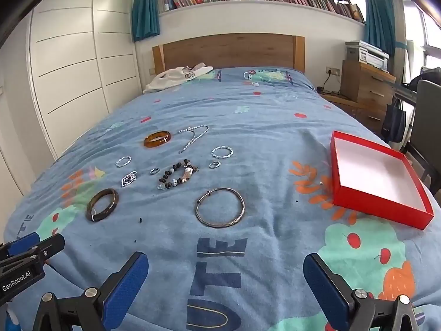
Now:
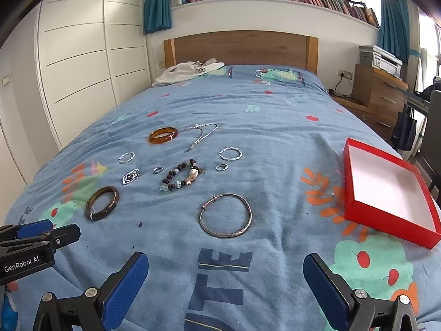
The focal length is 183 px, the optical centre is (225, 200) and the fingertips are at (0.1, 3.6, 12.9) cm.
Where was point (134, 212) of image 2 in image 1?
[133, 211]
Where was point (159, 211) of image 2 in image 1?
[158, 207]
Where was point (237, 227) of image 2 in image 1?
[231, 217]
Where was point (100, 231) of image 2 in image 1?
[102, 230]
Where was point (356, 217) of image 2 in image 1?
[344, 202]
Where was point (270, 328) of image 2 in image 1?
[268, 309]
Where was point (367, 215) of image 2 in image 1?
[355, 199]
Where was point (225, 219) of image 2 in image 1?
[220, 210]
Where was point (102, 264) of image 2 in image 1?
[105, 260]
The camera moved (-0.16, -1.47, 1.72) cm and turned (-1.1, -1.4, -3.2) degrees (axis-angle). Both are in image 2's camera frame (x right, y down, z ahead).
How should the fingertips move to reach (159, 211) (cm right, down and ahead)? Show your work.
Same point in image 1: (158, 207)
Lens distortion: small
With the camera's turn undone = (158, 207) rotated by (1.1, 1.4, 3.2) degrees = (163, 200)
Disparity in y = 200 - 211 = -11 px
Pixels from centre = 200 - 200 = 0 px
Depth = (focal length * move down - pixels from centre * move ahead) / disparity = (183 * (-1.47) - 0 * 1.72) / (-11) = (-269.01 - 0) / (-11) = -269.01 / (-11) = 24.5 cm
Right of the camera: about -9.3 cm
Down from the camera: about 1.5 cm
From the fingertips = (right, down, depth) - fingertips = (-9.3, 1.5, 24.5) - (0.1, 3.6, 12.9) = (-9.4, -2.1, 11.6) cm
If I closed now, would that point be between the fingertips? no
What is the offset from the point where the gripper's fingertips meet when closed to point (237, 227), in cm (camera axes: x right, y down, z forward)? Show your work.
Same point in image 1: (231, 217)
Lens distortion: small
With the camera's turn undone = (231, 217) rotated by (1.1, 1.4, 3.2) degrees = (235, 214)
Disparity in y = 214 - 227 = -13 px
Pixels from centre = 214 - 200 = 14 px
Depth = (focal length * move down - pixels from centre * move ahead) / disparity = (183 * (-1.47) - 14 * 1.72) / (-13) = (-269.01 - 24.08) / (-13) = -293.09 / (-13) = 22.5 cm
Right of the camera = (x - centre x) * depth / focal length = (237 - 225) * 22.5 / 183 = 1.5 cm
Down from the camera = (y - centre y) * depth / focal length = (227 - 200) * 22.5 / 183 = 3.3 cm
From the fingertips = (right, down, depth) - fingertips = (1.5, 3.3, 22.5) - (0.1, 3.6, 12.9) = (1.4, -0.3, 9.6) cm
If I closed now, would that point be between the fingertips? no
